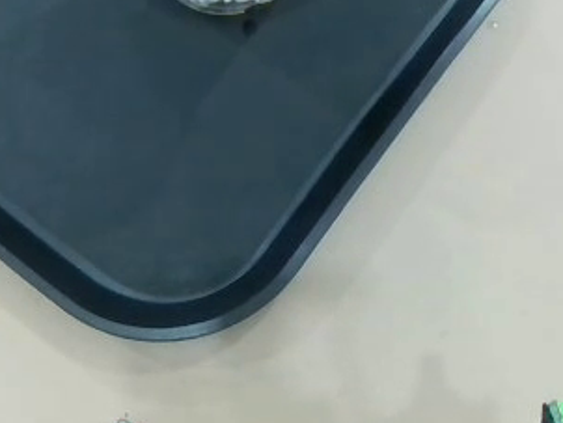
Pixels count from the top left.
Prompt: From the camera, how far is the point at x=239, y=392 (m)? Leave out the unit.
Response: 0.239

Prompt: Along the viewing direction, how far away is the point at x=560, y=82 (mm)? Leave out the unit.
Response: 271

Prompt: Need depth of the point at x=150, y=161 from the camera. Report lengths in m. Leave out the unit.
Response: 0.254

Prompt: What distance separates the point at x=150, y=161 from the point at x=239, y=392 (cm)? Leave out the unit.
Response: 9.2

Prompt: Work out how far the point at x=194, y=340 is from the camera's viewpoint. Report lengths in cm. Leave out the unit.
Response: 24.3

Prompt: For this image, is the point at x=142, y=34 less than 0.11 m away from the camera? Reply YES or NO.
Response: NO

